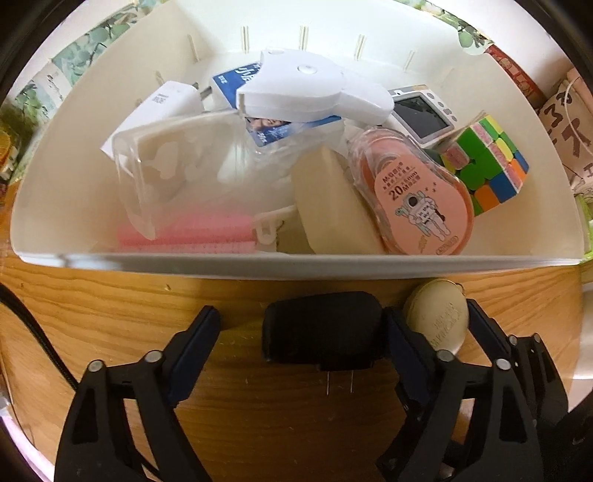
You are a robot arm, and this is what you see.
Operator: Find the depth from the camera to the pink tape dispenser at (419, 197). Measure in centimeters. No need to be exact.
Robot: Approx. 8 centimeters.
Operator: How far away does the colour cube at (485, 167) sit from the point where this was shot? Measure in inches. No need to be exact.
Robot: Approx. 4 inches.
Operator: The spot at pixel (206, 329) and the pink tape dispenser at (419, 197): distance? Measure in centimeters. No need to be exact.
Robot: Approx. 11 centimeters.
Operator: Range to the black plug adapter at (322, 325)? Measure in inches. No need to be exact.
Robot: Approx. 4 inches.
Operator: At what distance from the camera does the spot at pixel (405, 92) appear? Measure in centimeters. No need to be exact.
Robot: Approx. 14 centimeters.
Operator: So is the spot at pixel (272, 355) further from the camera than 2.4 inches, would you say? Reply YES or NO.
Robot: YES.
